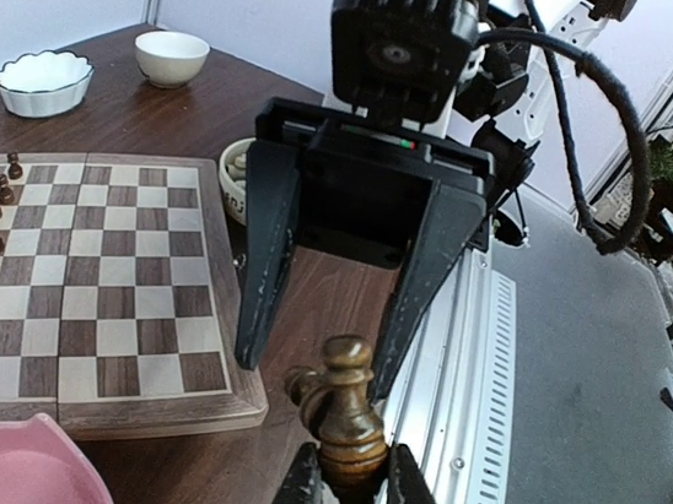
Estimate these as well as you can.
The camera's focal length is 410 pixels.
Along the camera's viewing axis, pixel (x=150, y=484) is 22.2 cm out.
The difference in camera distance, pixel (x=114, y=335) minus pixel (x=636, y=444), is -11.0 cm.
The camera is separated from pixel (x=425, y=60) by 9.4 cm.
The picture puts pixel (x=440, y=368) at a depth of 37.0 cm.
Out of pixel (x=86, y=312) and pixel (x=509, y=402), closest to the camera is pixel (x=86, y=312).
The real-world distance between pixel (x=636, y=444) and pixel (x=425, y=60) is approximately 52.1 cm.
